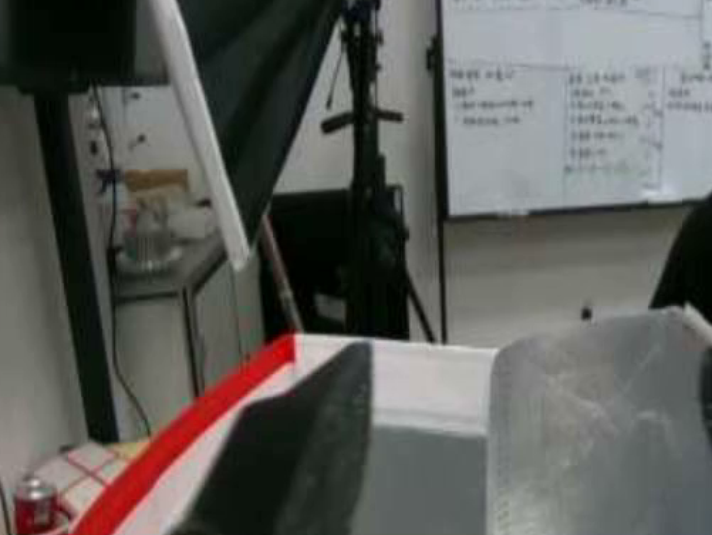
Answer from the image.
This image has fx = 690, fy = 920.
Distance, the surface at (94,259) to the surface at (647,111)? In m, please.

1.80 m

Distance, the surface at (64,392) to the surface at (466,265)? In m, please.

1.60 m

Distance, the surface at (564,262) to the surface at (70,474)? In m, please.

1.87 m

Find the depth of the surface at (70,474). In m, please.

1.24 m

